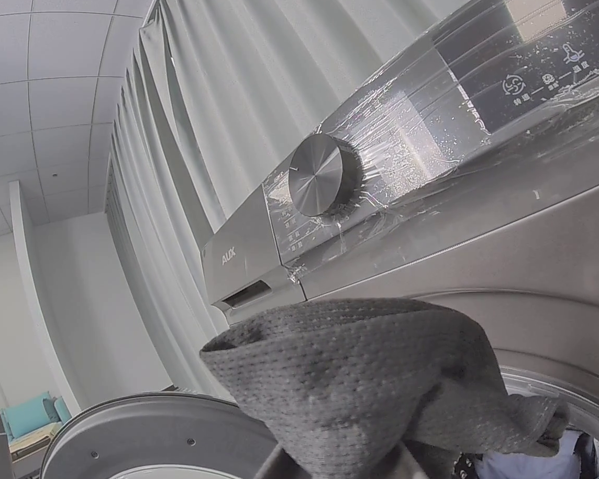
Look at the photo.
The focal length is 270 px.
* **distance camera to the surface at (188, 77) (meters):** 1.33
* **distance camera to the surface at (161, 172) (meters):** 1.55
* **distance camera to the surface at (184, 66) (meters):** 1.35
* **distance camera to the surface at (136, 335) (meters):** 3.49
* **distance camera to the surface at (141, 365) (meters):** 3.35
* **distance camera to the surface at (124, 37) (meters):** 1.66
